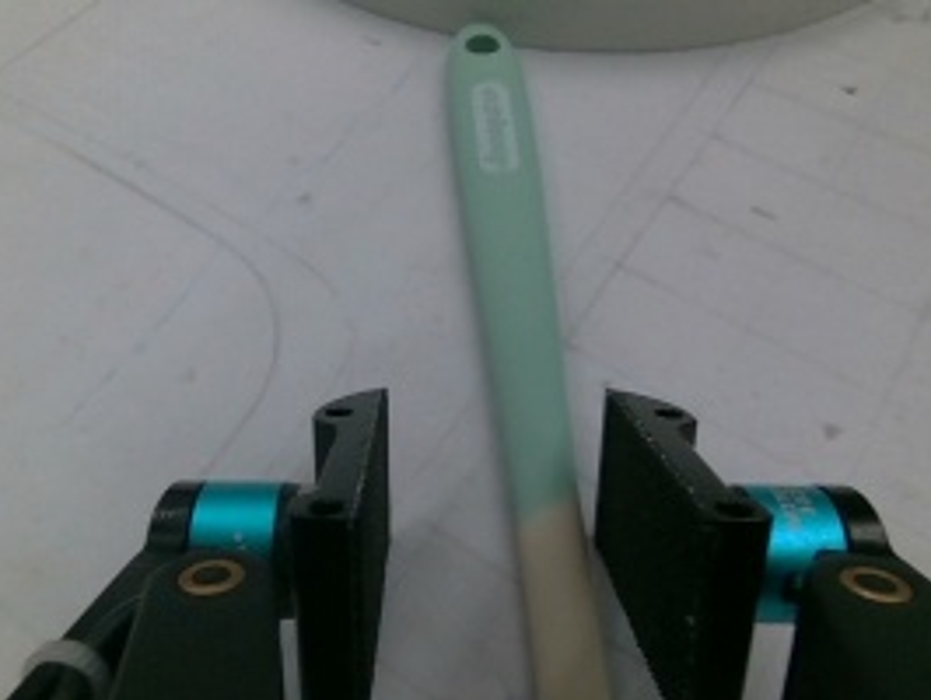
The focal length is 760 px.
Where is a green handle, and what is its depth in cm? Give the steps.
Pixel: (498, 173)
Opposite edges: (475, 275), (551, 263)
Apparent span = √((551 - 475)² + (275 - 263)²) = 77 px
True span ≈ 1.3 cm
Depth = focal length · true span / apparent span = 760 · 1.3 / 77 = 12.8 cm
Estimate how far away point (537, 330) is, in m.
0.11
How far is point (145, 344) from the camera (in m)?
0.12
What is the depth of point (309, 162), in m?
0.14
